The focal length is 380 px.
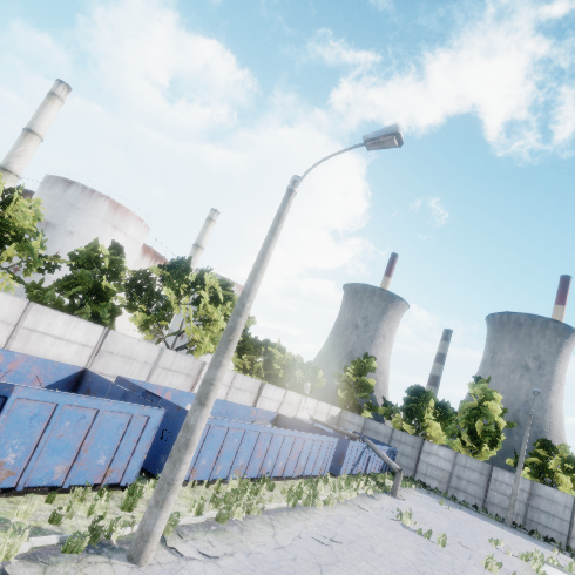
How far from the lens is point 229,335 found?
842cm

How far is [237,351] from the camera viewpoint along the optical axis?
96.1 ft

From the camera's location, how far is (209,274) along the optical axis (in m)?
24.0

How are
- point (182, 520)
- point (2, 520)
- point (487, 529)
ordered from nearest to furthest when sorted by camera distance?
point (2, 520), point (182, 520), point (487, 529)

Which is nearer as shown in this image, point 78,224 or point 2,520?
point 2,520

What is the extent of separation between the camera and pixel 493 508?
92.8 feet

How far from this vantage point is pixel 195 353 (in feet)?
82.8

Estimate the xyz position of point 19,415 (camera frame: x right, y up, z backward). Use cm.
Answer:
(-544, -266, -804)

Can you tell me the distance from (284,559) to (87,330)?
11.7 m

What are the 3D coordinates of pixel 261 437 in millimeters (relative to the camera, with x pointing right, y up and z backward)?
(-1007, -6036, -14949)

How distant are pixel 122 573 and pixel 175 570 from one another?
1062mm

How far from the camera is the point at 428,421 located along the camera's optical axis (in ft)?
125

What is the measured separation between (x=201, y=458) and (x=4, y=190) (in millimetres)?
12663

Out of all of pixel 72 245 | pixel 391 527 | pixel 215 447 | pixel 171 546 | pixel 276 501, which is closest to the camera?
pixel 171 546

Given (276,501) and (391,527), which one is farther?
(391,527)

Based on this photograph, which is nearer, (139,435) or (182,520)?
(182,520)

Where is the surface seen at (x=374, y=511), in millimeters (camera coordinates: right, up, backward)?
(4241, -10785, -17377)

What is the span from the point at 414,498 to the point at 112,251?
964 inches

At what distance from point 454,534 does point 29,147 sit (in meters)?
49.4

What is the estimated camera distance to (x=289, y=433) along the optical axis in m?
16.5

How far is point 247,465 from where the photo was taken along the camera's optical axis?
1450 centimetres

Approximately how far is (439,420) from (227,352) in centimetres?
3545

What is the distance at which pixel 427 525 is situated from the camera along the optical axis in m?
18.2
